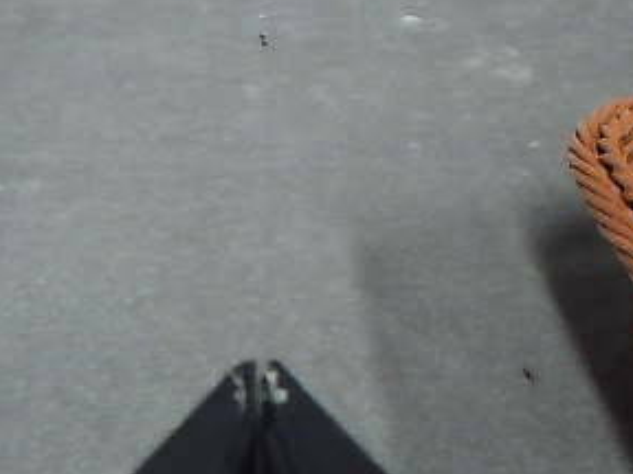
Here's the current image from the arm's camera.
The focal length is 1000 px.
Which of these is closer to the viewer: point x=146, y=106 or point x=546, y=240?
Point x=546, y=240
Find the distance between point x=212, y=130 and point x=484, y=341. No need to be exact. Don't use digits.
One hundred sixty-nine millimetres
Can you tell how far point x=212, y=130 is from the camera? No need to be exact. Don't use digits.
Four hundred twenty-eight millimetres
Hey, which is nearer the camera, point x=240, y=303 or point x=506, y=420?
Point x=506, y=420
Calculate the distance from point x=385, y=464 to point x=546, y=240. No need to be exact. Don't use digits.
One hundred eighteen millimetres
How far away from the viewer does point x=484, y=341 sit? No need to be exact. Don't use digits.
Three hundred fourteen millimetres
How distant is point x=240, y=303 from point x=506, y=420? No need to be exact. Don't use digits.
Ninety-five millimetres
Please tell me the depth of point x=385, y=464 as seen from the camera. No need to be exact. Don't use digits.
Two hundred seventy-five millimetres
